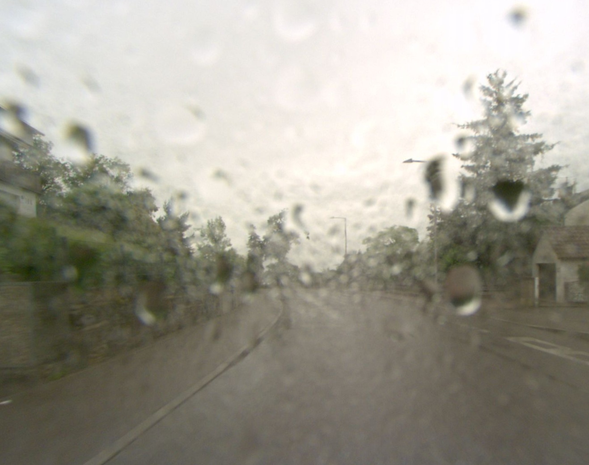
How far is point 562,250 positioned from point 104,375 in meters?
20.7

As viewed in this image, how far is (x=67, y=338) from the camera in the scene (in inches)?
296

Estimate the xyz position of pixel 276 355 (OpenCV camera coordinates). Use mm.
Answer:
(-350, 2841, 9275)

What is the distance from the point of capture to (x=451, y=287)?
931 inches

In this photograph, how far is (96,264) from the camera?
9443 mm

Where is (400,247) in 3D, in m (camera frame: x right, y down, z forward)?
(12.46, 1.75, 45.54)

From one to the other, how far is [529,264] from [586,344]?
22027 mm

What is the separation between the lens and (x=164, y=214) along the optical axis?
55.2 metres

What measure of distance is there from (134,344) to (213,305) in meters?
7.97

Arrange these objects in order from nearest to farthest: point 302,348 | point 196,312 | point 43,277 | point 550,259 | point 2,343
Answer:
point 2,343 → point 43,277 → point 302,348 → point 196,312 → point 550,259

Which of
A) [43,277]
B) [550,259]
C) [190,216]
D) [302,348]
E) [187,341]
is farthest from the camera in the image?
[190,216]

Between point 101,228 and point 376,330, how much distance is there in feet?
49.6

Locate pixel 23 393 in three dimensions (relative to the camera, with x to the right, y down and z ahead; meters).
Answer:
(-3.76, 2.33, 6.26)

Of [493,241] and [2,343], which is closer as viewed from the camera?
[2,343]

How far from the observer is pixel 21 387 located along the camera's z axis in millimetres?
6478

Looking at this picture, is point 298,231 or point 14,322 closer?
point 14,322

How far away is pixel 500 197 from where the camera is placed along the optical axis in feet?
82.1

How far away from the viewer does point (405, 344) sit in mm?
9638

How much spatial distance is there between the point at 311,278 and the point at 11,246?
2113 inches

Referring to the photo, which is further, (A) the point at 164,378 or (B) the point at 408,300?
(B) the point at 408,300

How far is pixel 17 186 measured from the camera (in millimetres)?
23741

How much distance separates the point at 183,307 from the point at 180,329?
1.20 metres

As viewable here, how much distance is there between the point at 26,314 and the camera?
654cm
